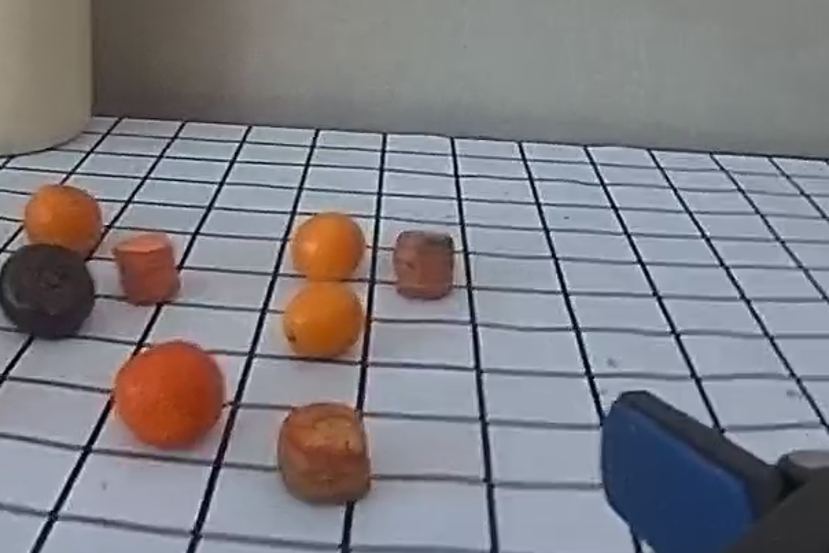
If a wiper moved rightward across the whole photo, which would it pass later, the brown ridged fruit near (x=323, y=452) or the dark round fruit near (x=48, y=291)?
the brown ridged fruit
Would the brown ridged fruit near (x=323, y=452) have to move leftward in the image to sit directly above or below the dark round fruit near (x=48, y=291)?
yes
